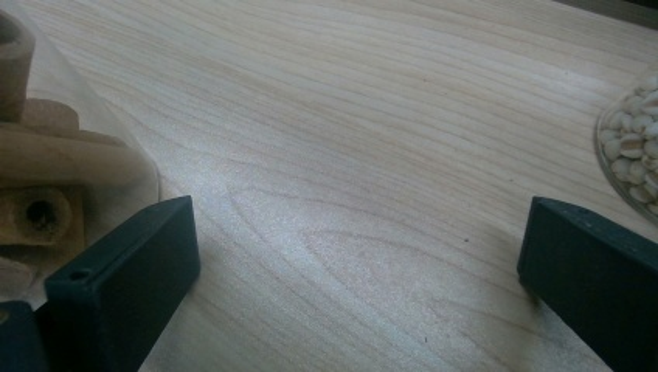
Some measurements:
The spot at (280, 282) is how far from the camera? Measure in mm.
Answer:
95 mm
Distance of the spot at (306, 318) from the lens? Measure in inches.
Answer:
3.6 in
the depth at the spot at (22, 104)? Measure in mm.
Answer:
74 mm
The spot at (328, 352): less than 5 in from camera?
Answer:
yep
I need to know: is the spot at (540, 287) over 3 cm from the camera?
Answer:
yep
